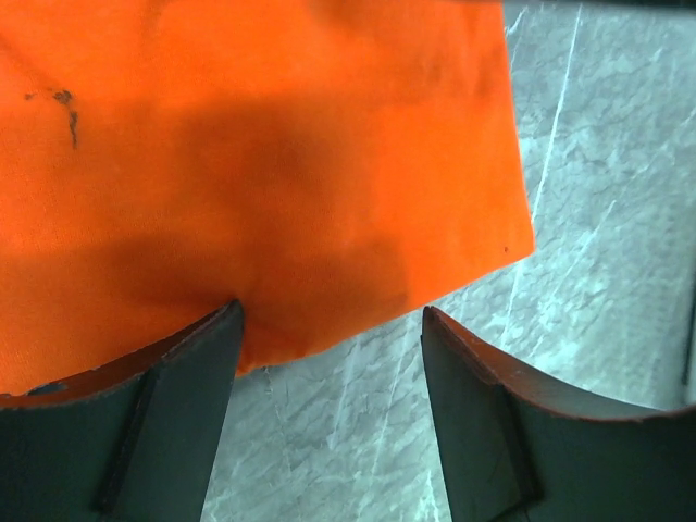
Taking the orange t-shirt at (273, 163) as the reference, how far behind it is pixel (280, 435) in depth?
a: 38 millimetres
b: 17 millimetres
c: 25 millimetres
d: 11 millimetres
a: 38 millimetres
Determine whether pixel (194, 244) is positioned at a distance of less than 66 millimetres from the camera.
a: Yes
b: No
b: No
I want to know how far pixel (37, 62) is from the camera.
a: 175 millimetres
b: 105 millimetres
b: 105 millimetres
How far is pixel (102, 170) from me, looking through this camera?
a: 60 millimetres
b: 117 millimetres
b: 117 millimetres
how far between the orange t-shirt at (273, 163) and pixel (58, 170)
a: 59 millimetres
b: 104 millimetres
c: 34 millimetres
a: 59 millimetres
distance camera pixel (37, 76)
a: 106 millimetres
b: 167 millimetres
a: 106 millimetres
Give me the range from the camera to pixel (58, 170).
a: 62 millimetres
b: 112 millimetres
b: 112 millimetres
